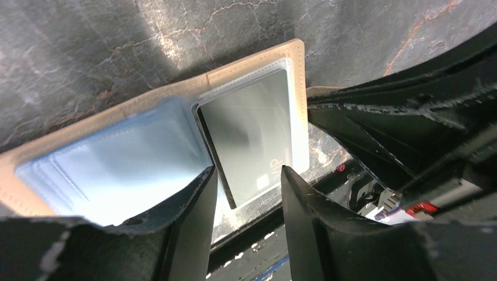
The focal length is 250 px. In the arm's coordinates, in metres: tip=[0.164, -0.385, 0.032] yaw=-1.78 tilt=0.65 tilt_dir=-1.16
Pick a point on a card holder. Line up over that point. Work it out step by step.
Card holder: pixel (112, 174)
Going straight down, the gripper lands at: (237, 161)
Error right in the picture ≈ -0.067 m
Error up in the picture ≈ 0.014 m (measured parallel to the ground, though from here the point appears below the landing spot)
Picture right, in the arm's axes = (cos(yaw), sin(yaw)) = (cos(-1.78), sin(-1.78)) = (-0.208, -0.978)
Picture up, in the arm's axes = (-sin(yaw), cos(yaw)) = (0.978, -0.208)
Move = error right · picture right + error up · picture up = -0.067 · (-0.208, -0.978) + 0.014 · (0.978, -0.208) = (0.028, 0.063) m
Goal = tip + move = (0.164, -0.385) + (0.028, 0.063) = (0.192, -0.322) m
Length of the move = √(0.028² + 0.063²) = 0.069 m
Lined up already (within 0.02 m)? 0.069 ≥ 0.02, so no
